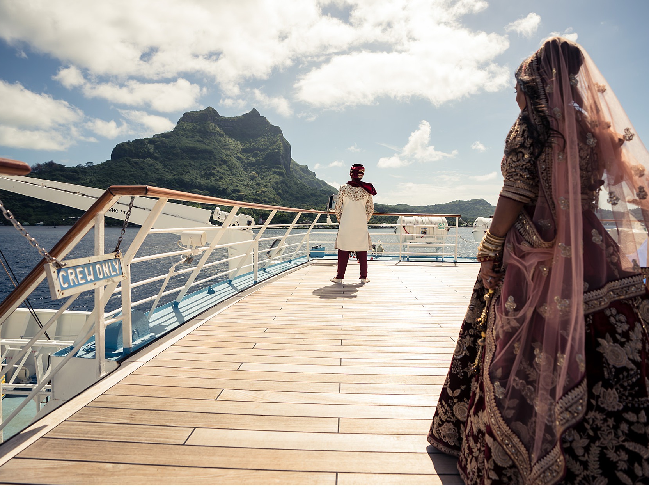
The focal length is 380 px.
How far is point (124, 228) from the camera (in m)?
1.699
